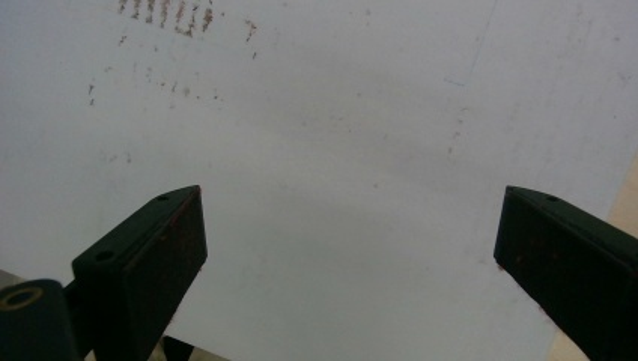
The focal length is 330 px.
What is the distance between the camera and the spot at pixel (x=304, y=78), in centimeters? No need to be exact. 24 centimeters
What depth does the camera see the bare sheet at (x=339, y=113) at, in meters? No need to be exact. 0.24 meters
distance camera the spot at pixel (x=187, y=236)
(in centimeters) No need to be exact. 8 centimeters
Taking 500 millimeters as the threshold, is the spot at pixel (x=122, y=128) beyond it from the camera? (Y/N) N
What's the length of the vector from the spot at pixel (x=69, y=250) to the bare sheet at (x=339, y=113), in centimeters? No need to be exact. 24 centimeters
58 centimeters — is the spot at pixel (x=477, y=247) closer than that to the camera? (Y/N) Y
